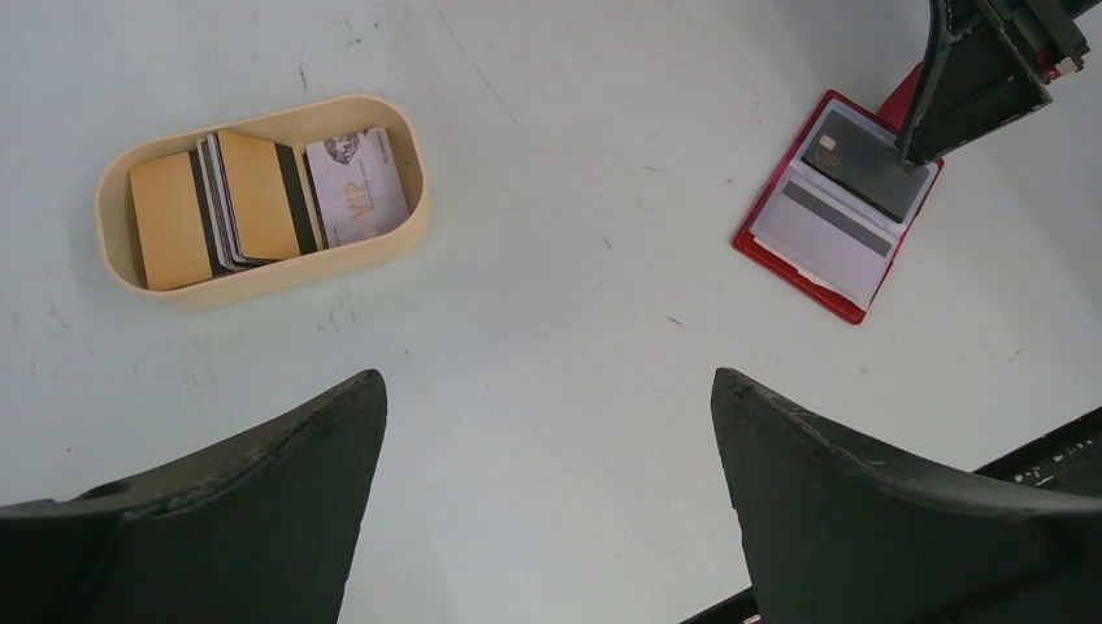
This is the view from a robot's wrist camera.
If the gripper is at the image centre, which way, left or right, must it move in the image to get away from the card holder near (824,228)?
Left.
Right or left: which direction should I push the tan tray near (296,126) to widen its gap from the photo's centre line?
Left.
